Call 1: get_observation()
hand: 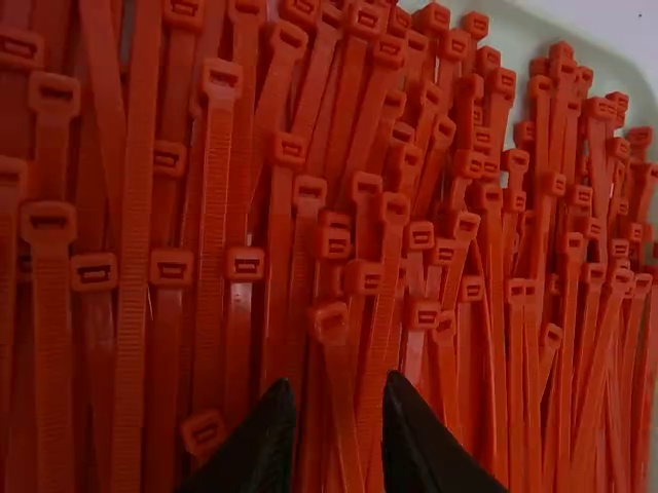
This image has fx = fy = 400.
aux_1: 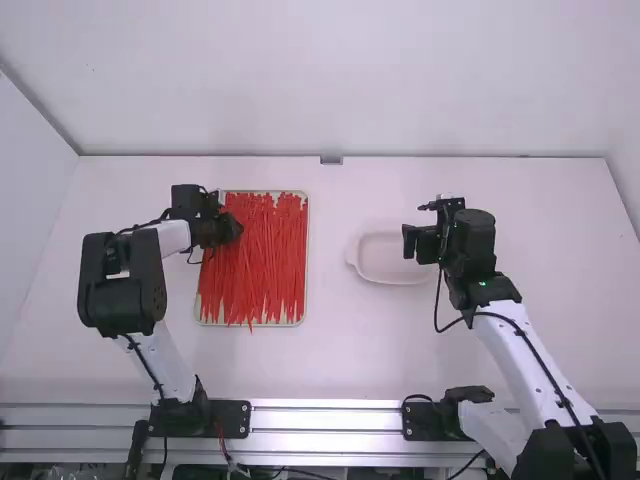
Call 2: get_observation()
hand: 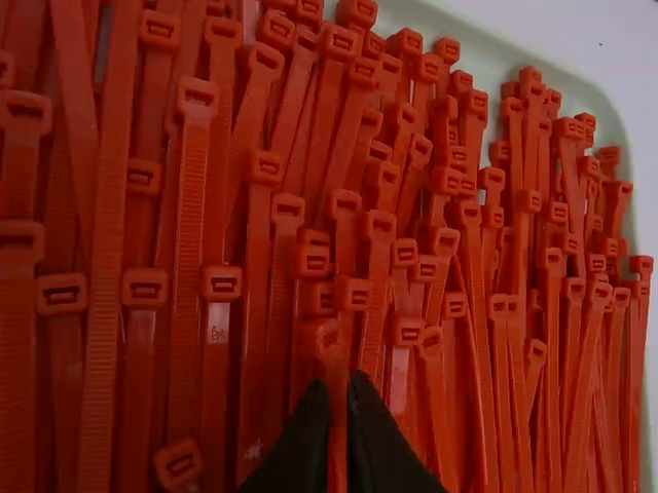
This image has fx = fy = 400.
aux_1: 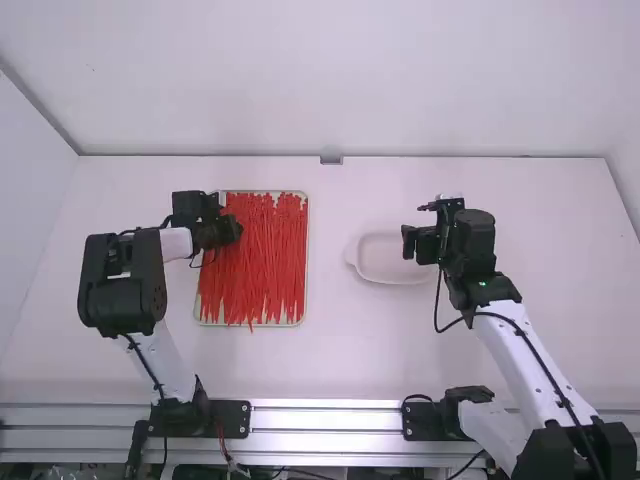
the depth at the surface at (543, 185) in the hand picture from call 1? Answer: 14.9 centimeters
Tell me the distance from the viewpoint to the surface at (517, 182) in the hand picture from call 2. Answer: 16.0 centimeters
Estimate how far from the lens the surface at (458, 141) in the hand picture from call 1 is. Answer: 13.8 centimeters
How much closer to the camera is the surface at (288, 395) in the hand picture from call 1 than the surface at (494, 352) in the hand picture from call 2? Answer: 4.5 centimeters
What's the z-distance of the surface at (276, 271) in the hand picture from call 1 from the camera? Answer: 10.1 centimeters
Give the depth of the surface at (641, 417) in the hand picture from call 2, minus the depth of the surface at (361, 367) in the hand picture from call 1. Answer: 7.1 centimeters
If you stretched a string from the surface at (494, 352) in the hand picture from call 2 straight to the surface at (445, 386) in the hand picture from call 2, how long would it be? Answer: 2.3 centimeters
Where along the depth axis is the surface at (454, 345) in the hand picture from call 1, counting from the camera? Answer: 13.0 centimeters
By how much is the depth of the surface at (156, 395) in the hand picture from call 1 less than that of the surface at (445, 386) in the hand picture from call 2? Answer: 3.6 centimeters
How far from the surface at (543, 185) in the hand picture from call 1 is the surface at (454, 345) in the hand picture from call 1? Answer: 7.1 centimeters
